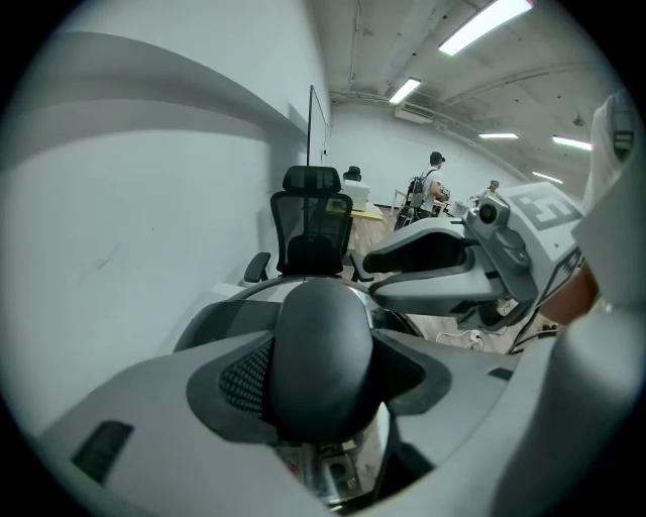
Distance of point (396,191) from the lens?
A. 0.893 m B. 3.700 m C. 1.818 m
B
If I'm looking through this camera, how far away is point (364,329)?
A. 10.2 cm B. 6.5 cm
A
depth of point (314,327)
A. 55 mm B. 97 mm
B
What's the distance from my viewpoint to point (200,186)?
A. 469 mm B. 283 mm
A
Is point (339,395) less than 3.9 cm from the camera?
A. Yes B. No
B
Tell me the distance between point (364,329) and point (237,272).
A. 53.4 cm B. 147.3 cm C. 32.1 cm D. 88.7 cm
D
